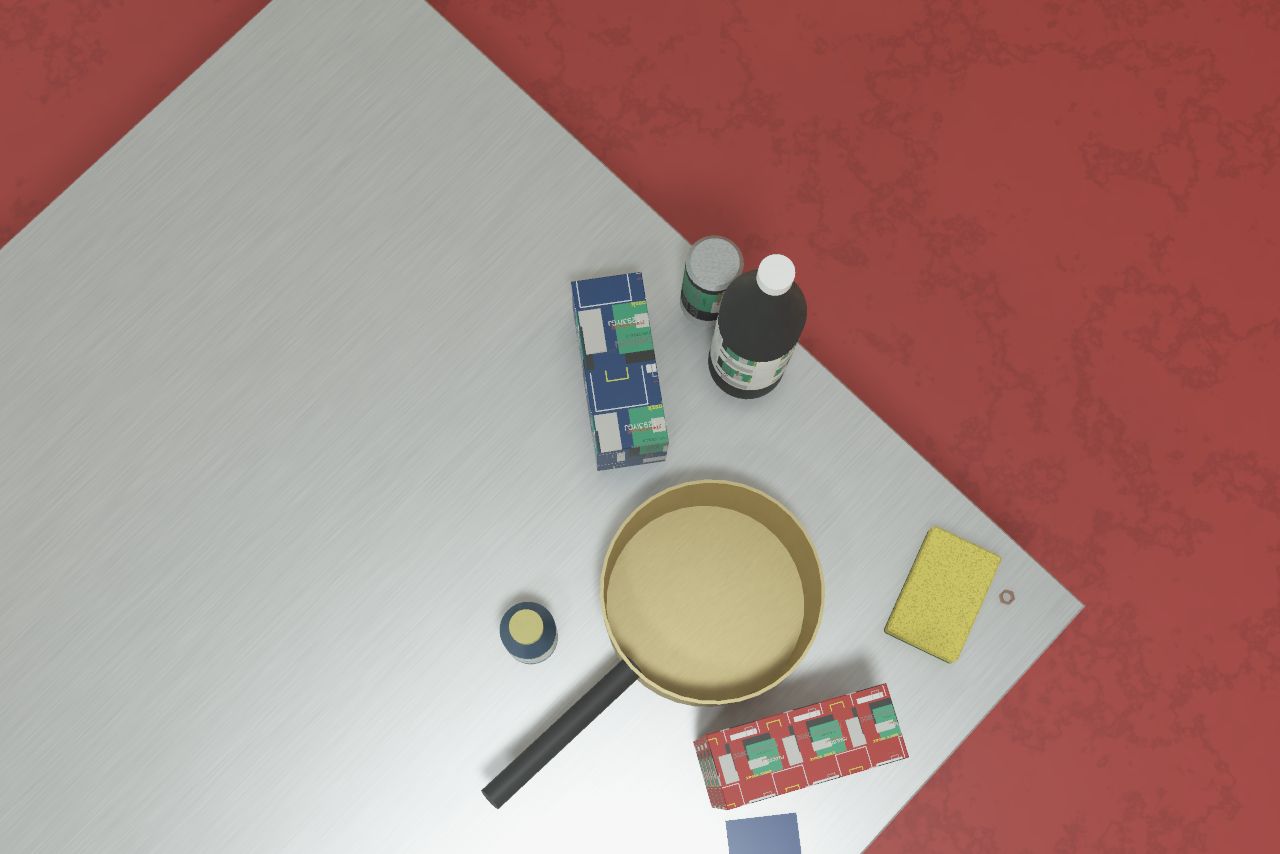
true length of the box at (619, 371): 0.2 m
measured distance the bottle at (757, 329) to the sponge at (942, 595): 0.3 m
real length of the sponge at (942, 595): 0.1 m
